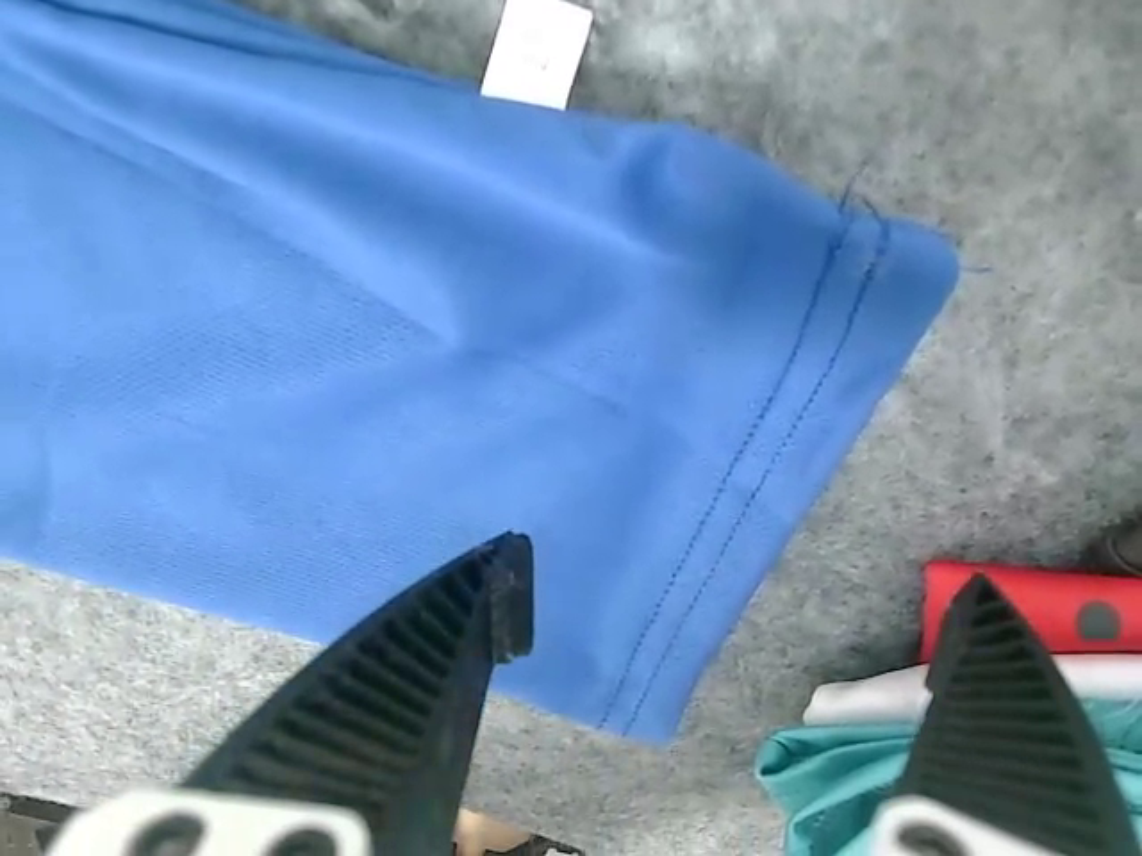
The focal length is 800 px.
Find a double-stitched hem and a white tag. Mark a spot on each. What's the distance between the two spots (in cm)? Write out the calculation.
Double-stitched hem: at (766, 446), depth ≈ 17.9 cm
White tag: at (534, 50), depth ≈ 14.0 cm
Gap in the image plane ≈ 8.5 cm
Depth gap = 17.9 − 14.0 = 3.9 cm
Distance = √(gap in the image plane² + depth gap²) = √(8.5² + 3.9²) = 9.4 cm
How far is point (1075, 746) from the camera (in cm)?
8.4
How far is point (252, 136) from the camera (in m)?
0.146
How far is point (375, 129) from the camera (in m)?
0.142
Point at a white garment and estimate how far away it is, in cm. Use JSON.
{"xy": [873, 698], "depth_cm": 19.6}
